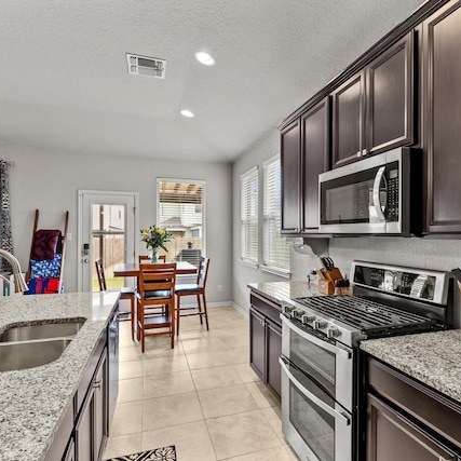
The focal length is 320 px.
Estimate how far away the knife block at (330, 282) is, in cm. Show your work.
Edge pixels: (333, 267), (333, 294)
Real span ≈ 20.1 cm
Span in pixels = 294 − 267 = 27 px
Depth = focal length × real span / span in pixels = 320 × 20.1 / 27 = 238.2 cm
